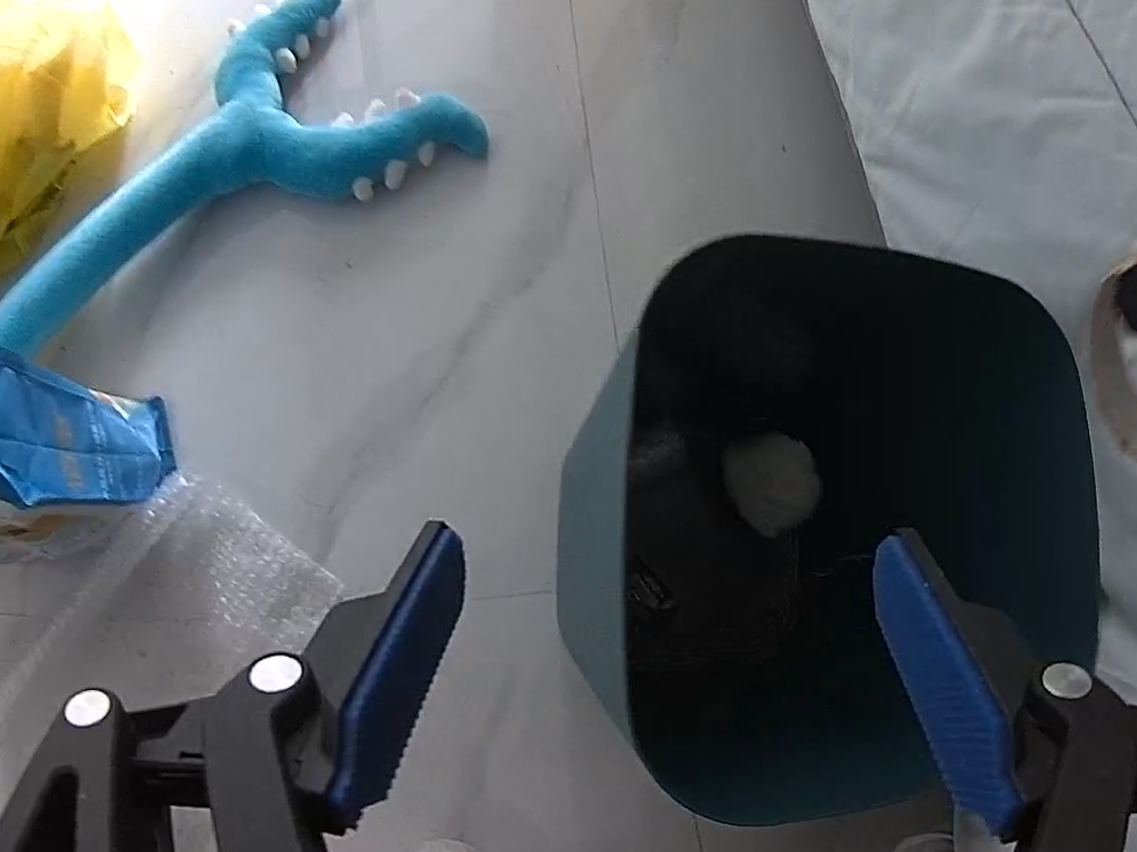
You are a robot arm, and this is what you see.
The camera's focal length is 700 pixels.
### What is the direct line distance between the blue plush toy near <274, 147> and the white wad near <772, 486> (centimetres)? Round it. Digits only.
46

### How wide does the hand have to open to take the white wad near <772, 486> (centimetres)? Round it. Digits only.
7

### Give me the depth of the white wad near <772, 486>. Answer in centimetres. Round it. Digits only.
50

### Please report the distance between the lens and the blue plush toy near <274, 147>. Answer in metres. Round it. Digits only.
0.46

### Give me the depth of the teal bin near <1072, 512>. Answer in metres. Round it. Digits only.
0.29

